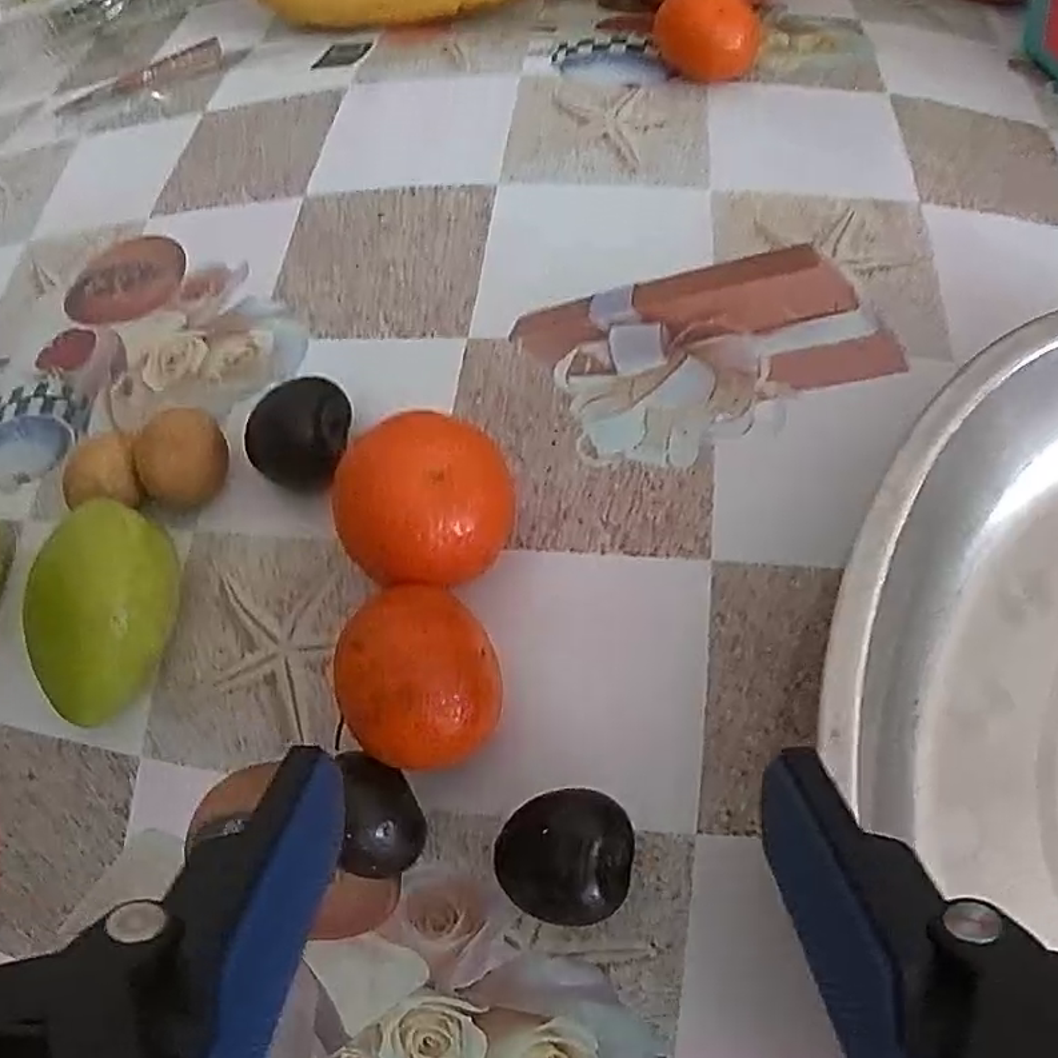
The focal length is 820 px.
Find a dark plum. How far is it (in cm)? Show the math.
Pixel: (563, 857)
Endpoints: (492, 857), (634, 857)
Size in pixels = 634 − 492 = 142 px
Physical size ≈ 2.7 cm
Distance = focal length × physical size / size in pixels = 820 × 2.7 / 142 = 15.6 cm
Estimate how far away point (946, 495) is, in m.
0.158
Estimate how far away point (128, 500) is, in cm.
19.6
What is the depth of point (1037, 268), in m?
0.205
